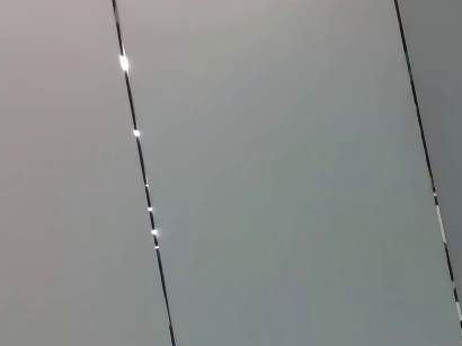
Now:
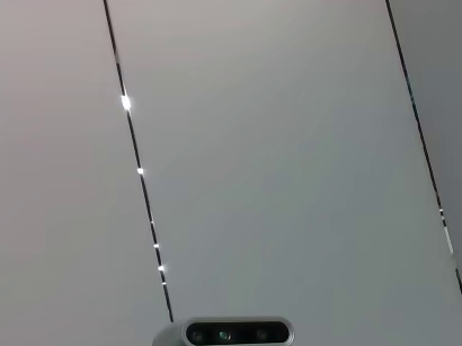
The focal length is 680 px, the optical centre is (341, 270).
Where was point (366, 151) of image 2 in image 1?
[363, 126]
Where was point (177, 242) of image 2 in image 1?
[171, 212]
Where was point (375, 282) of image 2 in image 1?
[365, 257]
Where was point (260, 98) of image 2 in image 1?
[260, 66]
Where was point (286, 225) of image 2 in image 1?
[280, 196]
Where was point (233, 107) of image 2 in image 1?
[232, 74]
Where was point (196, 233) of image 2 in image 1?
[190, 200]
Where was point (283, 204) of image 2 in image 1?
[277, 175]
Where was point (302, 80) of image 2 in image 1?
[303, 50]
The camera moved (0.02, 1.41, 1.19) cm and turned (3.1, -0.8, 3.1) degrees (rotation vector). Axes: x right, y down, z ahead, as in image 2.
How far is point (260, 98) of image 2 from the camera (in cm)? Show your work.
Same point in image 1: (260, 66)
Lens distortion: small
Corrected for the turn = (260, 66) rotated by (-3.1, 0.8, -3.1) degrees = (261, 110)
Disparity in y = 110 − 98 = 12 px
Pixels from centre = 110 − 270 = -160 px
Depth = (focal length × move down − pixels from centre × move ahead) / disparity = (680 × 1.41 − (-160) × 1.19) / 12 = (958.8 − (-190.4)) / 12 = 1149.2 / 12 = 95.8 cm
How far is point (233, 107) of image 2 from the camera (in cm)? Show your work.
Same point in image 1: (232, 74)
Lens distortion: small
Corrected for the turn = (232, 74) rotated by (-3.1, 0.8, -3.1) degrees = (234, 119)
Disparity in y = 119 − 107 = 12 px
Pixels from centre = 119 − 270 = -151 px
Depth = (focal length × move down − pixels from centre × move ahead) / disparity = (680 × 1.41 − (-151) × 1.19) / 12 = (958.8 − (-179.69)) / 12 = 1138.49 / 12 = 94.9 cm
